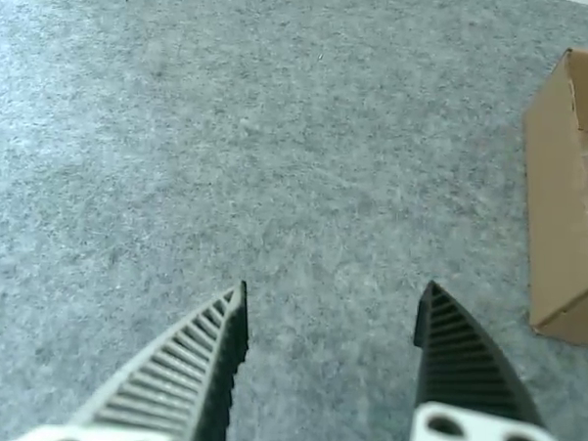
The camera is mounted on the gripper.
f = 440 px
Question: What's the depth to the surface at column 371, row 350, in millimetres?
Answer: Around 178 millimetres.

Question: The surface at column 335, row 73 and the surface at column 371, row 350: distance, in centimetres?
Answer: Around 15.7 centimetres.

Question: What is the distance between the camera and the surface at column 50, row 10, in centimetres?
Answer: Around 29.0 centimetres.

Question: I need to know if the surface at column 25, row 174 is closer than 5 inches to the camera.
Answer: No.

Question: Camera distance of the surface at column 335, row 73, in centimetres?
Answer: Around 25.5 centimetres.

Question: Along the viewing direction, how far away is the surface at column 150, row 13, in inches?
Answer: Around 11.2 inches.

